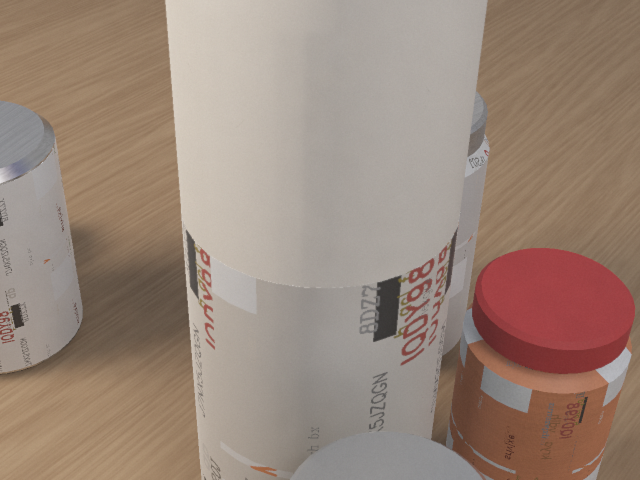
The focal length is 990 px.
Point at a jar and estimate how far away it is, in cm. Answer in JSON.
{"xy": [540, 366], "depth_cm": 34.0}
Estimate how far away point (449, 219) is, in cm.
29.1
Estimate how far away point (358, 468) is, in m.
0.278
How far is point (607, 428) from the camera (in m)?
0.370
